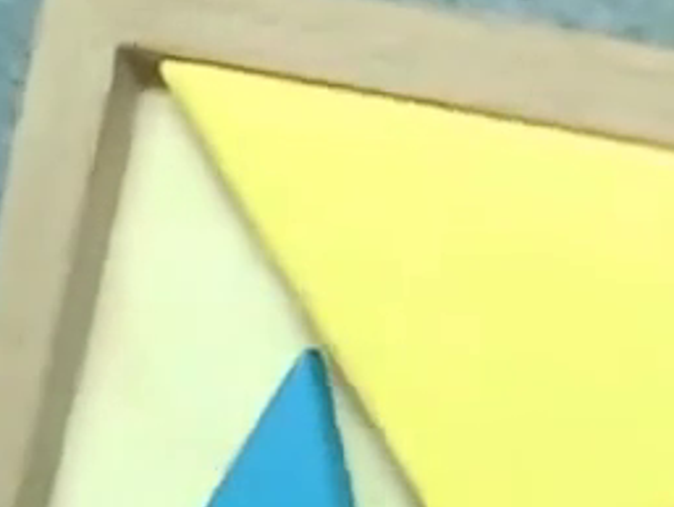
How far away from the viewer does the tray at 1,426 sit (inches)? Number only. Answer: 5.2
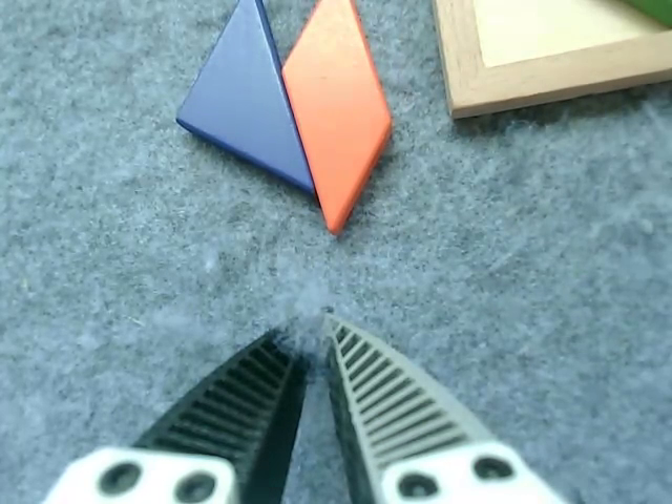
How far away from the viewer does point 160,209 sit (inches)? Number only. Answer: 5.8
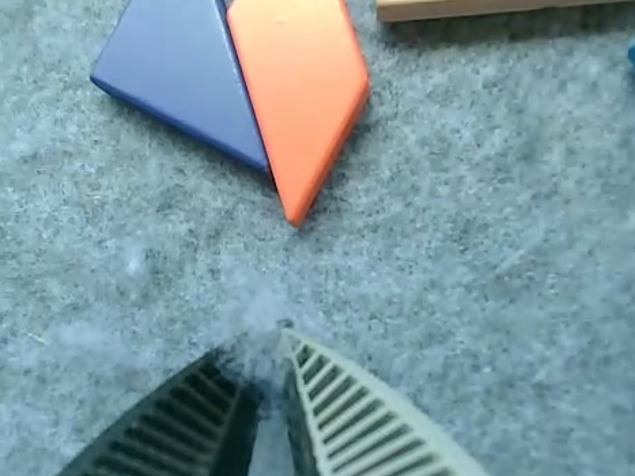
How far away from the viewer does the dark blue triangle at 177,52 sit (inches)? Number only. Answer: 5.4
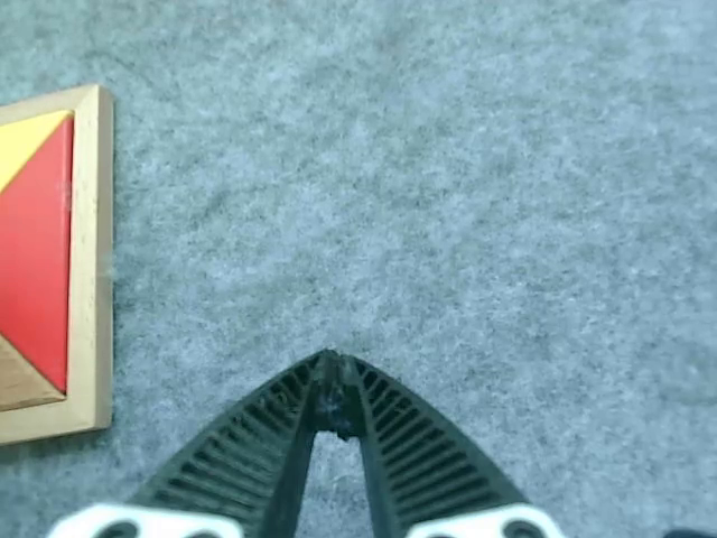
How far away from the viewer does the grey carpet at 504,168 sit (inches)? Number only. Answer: 6.1
